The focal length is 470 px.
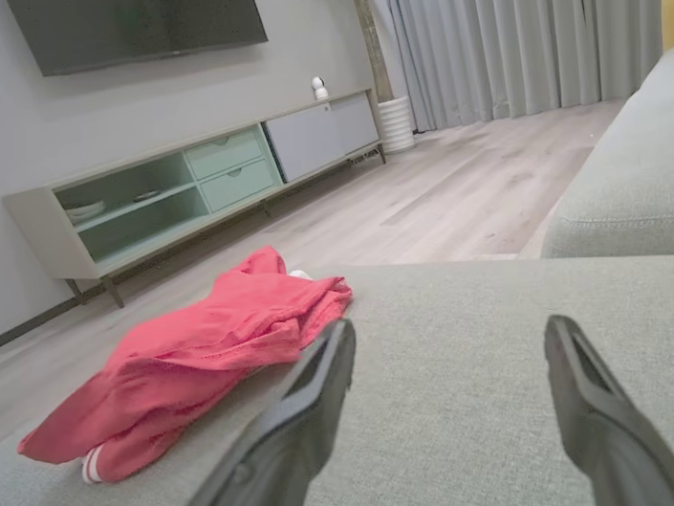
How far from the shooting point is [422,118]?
14.029 ft

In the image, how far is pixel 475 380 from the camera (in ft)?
0.89

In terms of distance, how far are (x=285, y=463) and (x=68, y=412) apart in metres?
0.32

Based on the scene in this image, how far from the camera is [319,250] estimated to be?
6.390ft

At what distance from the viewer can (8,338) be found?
2.08 metres

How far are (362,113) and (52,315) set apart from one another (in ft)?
6.59

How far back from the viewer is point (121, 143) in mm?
2430

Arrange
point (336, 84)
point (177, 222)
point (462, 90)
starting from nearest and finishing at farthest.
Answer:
point (177, 222)
point (336, 84)
point (462, 90)

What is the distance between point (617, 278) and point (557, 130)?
279.6cm

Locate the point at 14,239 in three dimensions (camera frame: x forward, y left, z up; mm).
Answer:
(2105, 1223, 43)

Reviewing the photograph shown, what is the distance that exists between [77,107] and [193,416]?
2.31 metres

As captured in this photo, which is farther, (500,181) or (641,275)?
(500,181)

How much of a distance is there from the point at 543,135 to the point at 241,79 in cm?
178.6

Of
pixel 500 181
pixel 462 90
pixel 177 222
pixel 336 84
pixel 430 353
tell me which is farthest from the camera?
pixel 462 90

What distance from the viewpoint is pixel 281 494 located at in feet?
0.23

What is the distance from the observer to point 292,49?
3.25 meters

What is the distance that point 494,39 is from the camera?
3.61 meters

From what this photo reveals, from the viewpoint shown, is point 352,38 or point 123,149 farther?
point 352,38

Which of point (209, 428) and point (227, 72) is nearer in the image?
point (209, 428)

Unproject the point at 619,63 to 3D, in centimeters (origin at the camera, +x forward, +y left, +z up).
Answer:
(312.0, -199.6, 137.5)

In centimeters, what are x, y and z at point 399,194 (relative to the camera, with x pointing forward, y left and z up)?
(242.2, -31.7, 29.7)

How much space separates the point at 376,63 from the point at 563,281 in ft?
11.39

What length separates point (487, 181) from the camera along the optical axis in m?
2.14
